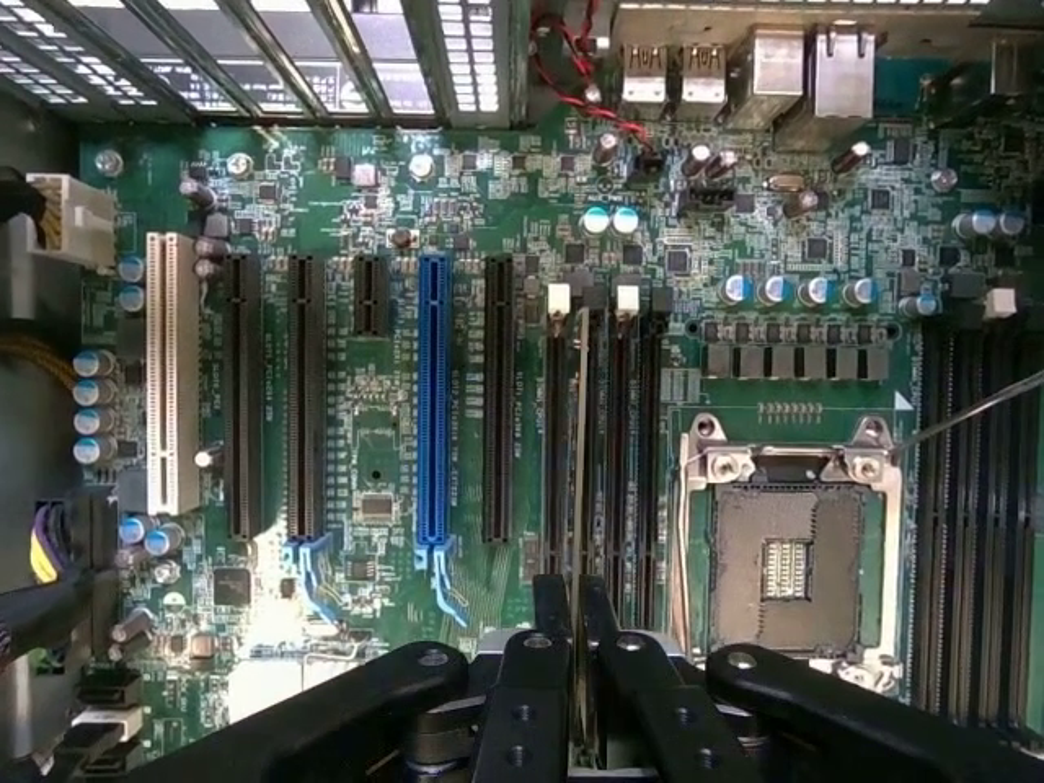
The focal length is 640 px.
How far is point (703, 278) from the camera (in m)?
0.209
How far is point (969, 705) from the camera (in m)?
0.214
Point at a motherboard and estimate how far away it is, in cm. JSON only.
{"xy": [429, 367], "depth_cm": 20.0}
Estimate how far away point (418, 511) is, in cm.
20.3
